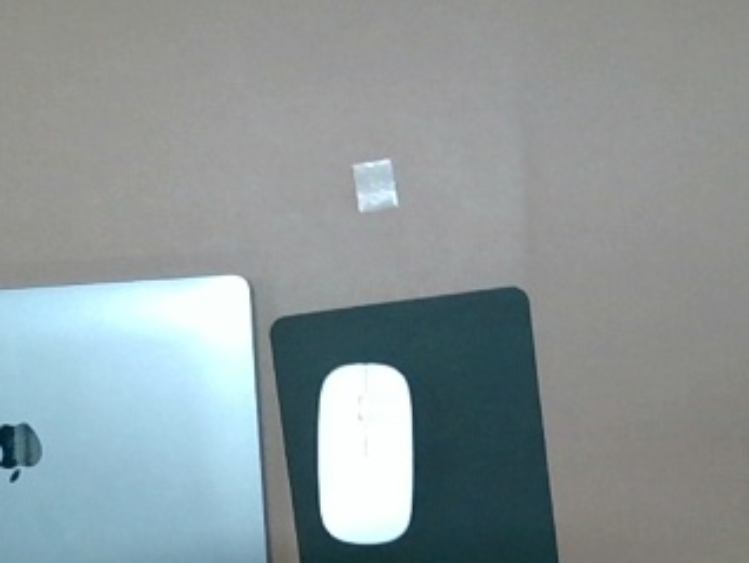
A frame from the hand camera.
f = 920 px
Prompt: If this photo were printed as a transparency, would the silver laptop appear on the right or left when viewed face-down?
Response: Right.

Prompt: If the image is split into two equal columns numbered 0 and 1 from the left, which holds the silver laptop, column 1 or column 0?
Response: Column 0.

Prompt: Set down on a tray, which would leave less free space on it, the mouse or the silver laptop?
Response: The silver laptop.

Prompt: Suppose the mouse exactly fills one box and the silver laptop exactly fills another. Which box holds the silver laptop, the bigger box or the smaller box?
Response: The bigger box.

